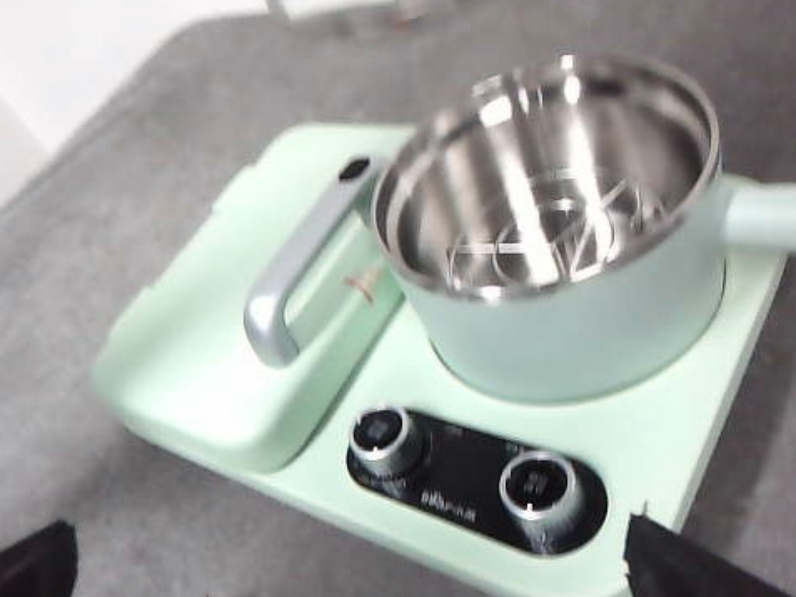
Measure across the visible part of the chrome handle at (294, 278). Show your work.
Actual size ≈ 12.3 cm
Edges: (259, 355), (347, 164)
Size in pixels = √((347 - 259)² + (355 - 164)²) = 210 px
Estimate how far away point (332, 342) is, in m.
0.41
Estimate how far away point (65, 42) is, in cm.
122.6
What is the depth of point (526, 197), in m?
0.41
